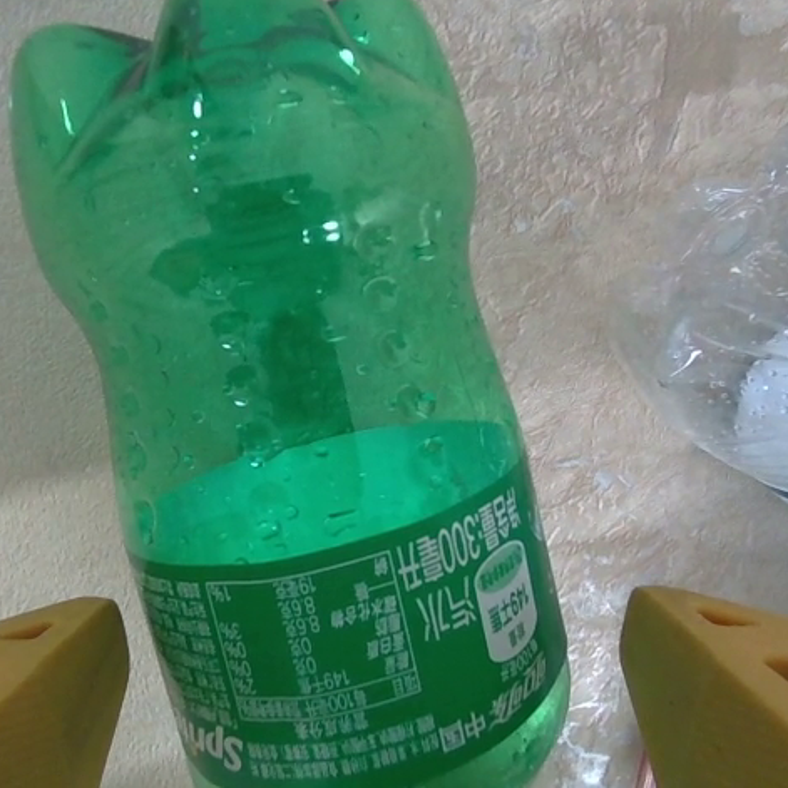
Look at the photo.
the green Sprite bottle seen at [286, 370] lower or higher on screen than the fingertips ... higher
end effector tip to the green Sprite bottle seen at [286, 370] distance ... 4.2 cm
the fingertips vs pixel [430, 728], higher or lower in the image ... higher
